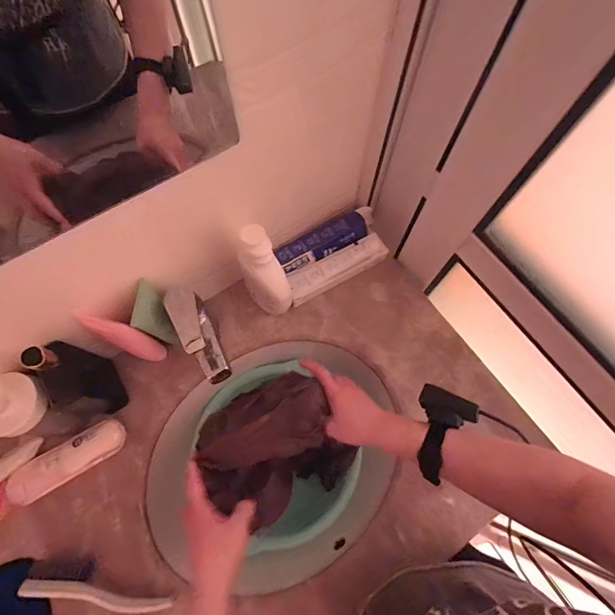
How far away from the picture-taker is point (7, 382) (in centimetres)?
45.4

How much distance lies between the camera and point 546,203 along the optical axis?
0.396 metres

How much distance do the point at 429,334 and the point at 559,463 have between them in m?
0.301

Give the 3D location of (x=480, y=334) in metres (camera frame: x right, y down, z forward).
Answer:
(0.287, 0.045, 0.588)

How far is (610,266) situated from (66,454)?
2.448ft

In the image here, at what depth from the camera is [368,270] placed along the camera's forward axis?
66.6 cm

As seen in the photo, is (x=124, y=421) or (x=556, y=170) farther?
(x=124, y=421)

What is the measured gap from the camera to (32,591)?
462mm

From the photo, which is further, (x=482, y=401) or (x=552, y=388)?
(x=482, y=401)

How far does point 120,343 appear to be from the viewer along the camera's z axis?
1.720 ft

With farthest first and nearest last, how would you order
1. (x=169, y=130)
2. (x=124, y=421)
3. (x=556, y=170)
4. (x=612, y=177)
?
(x=169, y=130), (x=124, y=421), (x=556, y=170), (x=612, y=177)

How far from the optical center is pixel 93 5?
0.693 metres

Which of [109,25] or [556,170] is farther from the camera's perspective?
[109,25]

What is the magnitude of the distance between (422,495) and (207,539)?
0.323 m

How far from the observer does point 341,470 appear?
1.918ft

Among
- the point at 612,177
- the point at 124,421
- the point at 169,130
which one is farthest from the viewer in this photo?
the point at 169,130

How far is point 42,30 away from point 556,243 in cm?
86.6

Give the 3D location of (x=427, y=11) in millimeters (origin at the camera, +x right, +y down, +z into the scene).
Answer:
(133, -327, 392)

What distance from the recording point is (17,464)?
0.538 m

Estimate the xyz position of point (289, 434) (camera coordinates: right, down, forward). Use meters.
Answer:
(-0.023, 0.169, 0.471)

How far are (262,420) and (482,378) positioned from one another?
384 millimetres

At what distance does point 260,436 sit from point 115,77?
31.76 inches

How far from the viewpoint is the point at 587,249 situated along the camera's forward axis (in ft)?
1.265
